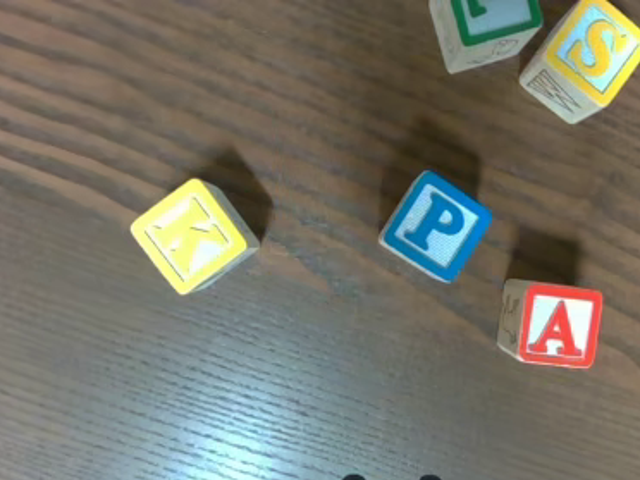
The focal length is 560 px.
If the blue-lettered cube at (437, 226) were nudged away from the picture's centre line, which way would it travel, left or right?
right
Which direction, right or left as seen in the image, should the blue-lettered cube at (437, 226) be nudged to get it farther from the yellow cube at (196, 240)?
right
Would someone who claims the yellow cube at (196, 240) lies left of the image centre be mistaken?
no
